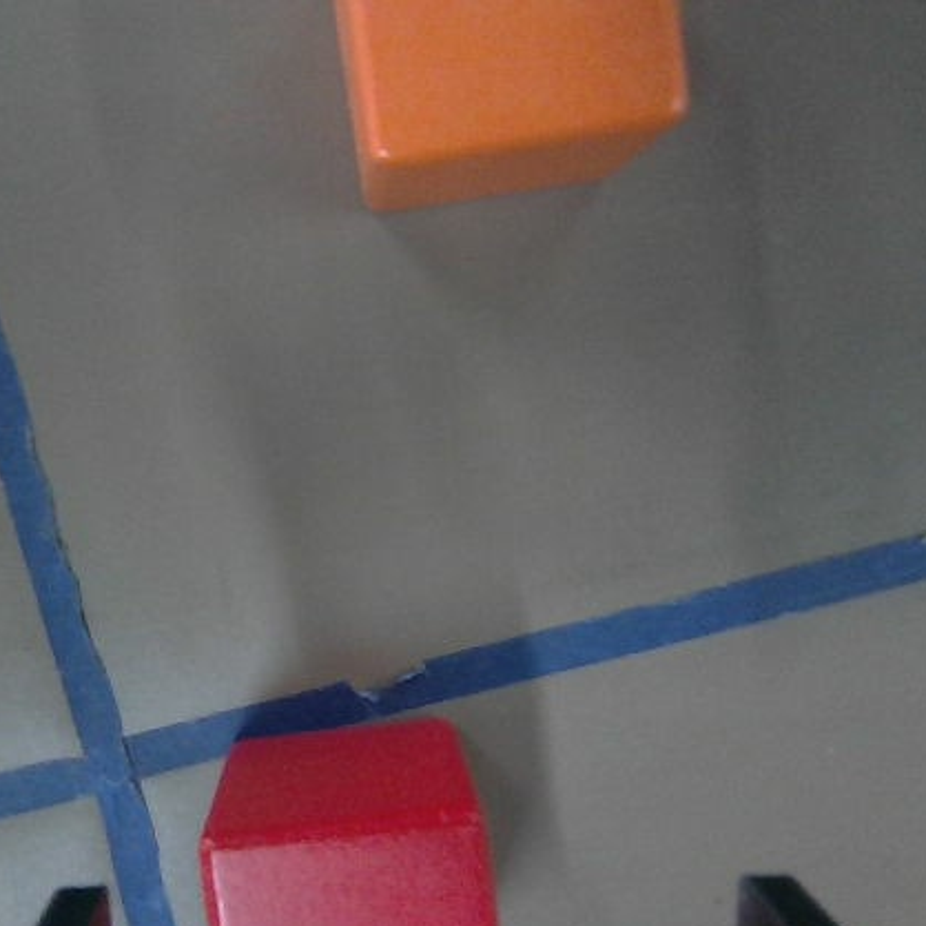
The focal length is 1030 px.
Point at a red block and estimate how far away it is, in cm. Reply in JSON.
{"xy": [344, 851], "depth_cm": 17.1}
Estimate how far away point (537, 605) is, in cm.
21.5
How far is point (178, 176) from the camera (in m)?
0.204
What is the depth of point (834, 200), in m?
0.204
